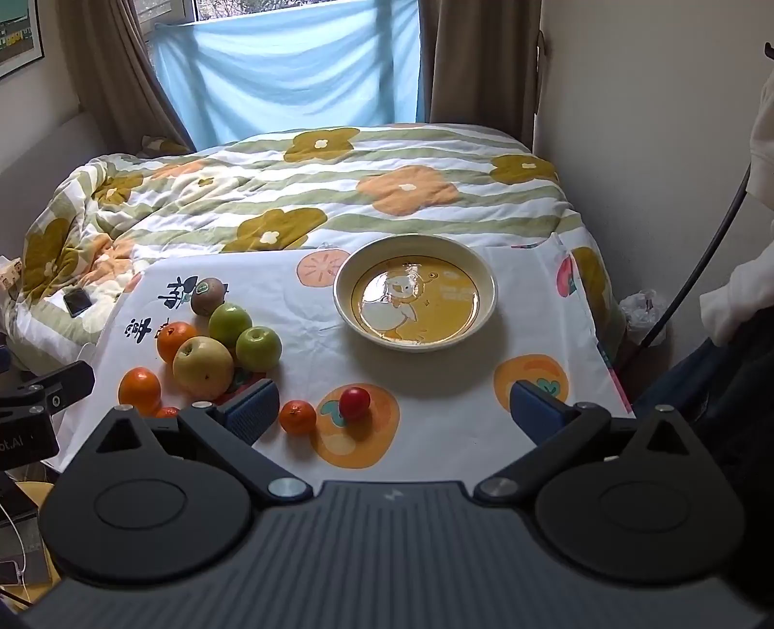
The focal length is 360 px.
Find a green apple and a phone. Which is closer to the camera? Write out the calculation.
Green apple: pixel (259, 346), depth: about 36.8 cm
Phone: pixel (81, 304), depth: about 73.9 cm
Depths: 36.8 < 73.9
Closer: green apple
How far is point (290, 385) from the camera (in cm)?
38.0
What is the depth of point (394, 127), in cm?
129.8
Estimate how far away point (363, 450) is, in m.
0.327
